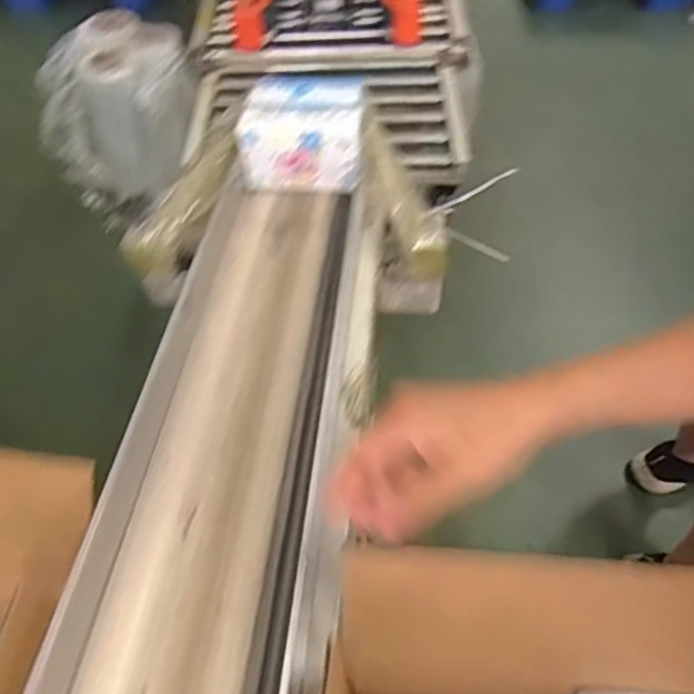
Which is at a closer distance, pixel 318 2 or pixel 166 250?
pixel 166 250

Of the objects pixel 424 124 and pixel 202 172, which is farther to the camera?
pixel 424 124

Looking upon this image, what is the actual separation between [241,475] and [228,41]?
1460 mm

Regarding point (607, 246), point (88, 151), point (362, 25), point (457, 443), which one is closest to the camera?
point (457, 443)

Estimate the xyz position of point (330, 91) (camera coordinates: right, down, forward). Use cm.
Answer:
(-2.0, -30.6, 75.4)

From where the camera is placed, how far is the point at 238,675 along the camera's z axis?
0.448 m

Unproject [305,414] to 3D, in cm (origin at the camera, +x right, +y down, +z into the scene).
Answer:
(-3.7, 6.1, 56.7)

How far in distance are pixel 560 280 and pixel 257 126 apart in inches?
70.40

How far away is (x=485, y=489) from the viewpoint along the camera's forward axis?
33.3 cm

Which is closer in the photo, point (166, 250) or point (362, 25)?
point (166, 250)

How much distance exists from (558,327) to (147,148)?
1583mm

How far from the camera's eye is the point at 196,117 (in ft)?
4.753

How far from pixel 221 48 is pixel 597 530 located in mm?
1471

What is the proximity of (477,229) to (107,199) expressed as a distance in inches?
46.65

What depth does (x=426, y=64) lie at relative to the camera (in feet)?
5.000

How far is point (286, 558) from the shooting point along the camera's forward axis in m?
0.495

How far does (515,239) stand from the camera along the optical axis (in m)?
2.184

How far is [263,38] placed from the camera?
62.94 inches

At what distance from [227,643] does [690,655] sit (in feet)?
1.033

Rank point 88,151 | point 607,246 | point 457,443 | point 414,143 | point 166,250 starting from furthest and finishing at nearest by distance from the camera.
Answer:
point 607,246 → point 88,151 → point 414,143 → point 166,250 → point 457,443

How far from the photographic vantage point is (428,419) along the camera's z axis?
34.4 cm

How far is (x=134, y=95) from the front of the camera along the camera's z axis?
1580mm

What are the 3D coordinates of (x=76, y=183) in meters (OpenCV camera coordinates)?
(-0.889, -0.537, 2.068)
